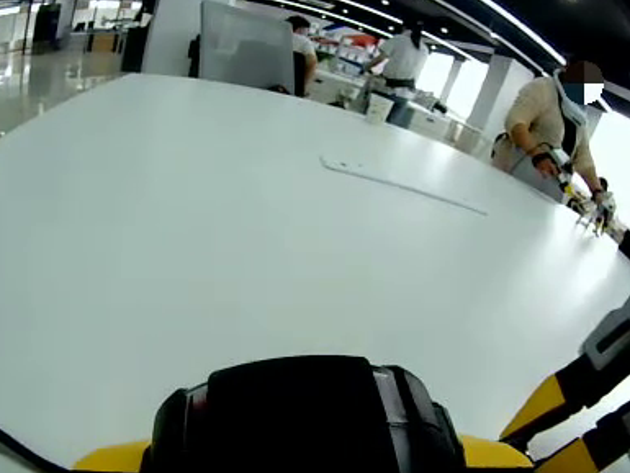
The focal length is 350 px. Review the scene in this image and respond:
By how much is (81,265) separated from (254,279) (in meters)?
0.118

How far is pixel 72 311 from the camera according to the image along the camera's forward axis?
0.504 ft

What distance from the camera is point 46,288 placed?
0.520 ft

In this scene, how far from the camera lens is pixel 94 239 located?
0.209 m

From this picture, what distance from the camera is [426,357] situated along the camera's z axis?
21.2 cm

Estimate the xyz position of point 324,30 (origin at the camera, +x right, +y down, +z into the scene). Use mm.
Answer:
(176, -3614, 5252)

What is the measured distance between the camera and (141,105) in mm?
534

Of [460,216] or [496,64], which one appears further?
[496,64]

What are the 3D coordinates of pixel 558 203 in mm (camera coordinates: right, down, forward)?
(1059, -183, 1236)

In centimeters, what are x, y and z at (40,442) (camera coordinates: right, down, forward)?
(-11.6, 8.0, 9.0)

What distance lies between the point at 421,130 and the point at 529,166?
2155mm

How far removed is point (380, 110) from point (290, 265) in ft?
2.529

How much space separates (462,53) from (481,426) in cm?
649.1

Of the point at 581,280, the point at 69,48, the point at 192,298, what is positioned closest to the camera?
the point at 192,298

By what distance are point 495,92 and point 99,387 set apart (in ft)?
18.840

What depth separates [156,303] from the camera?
0.593 feet

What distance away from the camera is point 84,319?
0.153 metres

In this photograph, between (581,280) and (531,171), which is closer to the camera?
(581,280)

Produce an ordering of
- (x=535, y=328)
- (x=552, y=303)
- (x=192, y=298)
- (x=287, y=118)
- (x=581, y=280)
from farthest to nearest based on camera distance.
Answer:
1. (x=287, y=118)
2. (x=581, y=280)
3. (x=552, y=303)
4. (x=535, y=328)
5. (x=192, y=298)

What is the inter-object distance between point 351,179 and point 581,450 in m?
0.412

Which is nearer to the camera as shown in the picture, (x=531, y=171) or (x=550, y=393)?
(x=550, y=393)

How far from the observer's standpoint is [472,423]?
0.566ft

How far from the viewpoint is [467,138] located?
455.1 cm
